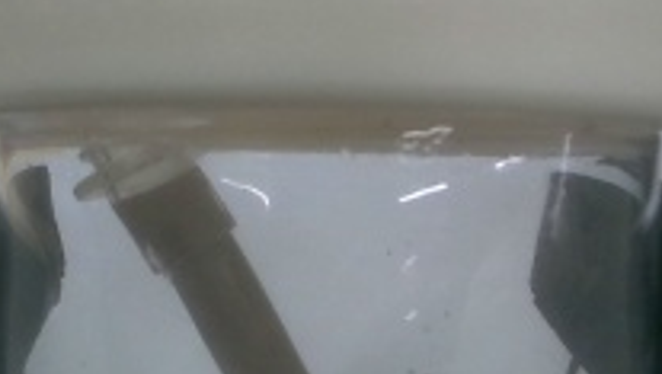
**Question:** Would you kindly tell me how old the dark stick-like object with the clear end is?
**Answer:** Sorry, the photo can't show its age

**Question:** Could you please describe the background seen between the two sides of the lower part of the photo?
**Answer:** It is a plain, pale bluish-grey background with a few bright glints of light in front of it.

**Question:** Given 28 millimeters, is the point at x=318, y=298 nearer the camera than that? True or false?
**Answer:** false

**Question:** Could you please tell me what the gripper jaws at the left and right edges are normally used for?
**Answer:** Gripping and holding objects

